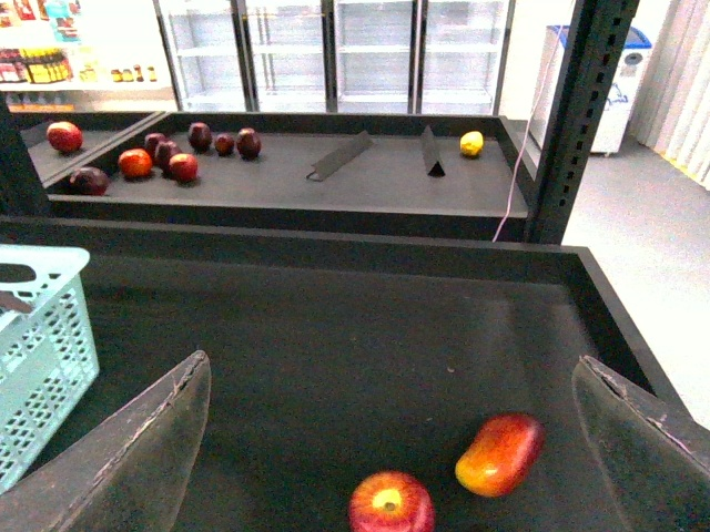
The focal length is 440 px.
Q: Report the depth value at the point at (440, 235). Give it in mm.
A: Around 891 mm
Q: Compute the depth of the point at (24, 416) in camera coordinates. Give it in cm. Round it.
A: Around 47 cm
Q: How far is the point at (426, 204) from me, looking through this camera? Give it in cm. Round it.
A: Around 106 cm
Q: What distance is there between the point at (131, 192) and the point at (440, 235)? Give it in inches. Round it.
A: Around 32 in
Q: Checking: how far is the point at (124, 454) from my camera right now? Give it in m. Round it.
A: Around 0.07 m
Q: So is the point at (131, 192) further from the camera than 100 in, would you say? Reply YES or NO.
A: NO
